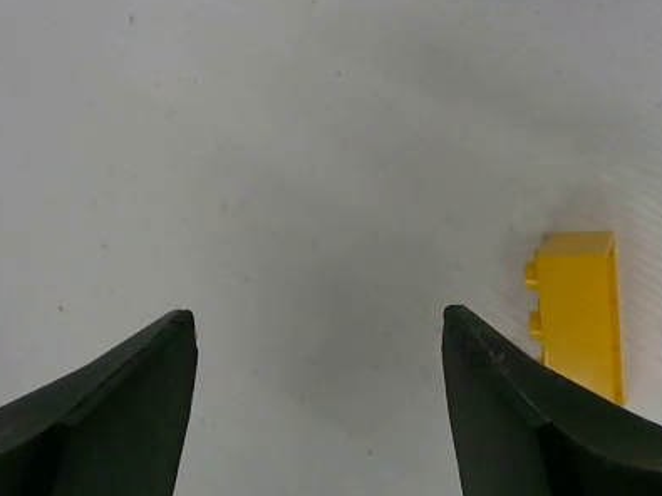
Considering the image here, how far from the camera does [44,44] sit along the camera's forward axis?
0.960 feet

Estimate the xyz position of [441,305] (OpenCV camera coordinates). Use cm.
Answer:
(4.0, 2.1, 23.8)

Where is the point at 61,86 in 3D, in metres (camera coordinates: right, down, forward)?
(-0.120, -0.072, 0.294)

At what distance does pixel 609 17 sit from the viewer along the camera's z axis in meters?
0.19

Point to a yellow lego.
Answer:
(584, 315)

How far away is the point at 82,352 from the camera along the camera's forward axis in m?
0.33

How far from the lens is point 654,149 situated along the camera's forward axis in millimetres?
195

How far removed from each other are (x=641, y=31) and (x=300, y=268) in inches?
5.66

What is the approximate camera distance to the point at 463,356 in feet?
0.40

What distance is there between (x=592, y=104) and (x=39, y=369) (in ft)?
0.97

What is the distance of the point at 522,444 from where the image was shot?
8.4cm

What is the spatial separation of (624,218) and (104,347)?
240 mm

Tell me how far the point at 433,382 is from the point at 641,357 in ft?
0.24

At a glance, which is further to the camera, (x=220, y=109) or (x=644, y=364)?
(x=220, y=109)

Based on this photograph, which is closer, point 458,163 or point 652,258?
point 652,258

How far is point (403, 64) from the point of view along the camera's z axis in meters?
0.22

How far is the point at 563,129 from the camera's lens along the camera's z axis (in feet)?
0.67

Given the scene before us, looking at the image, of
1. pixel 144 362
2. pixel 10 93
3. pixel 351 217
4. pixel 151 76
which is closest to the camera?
pixel 144 362
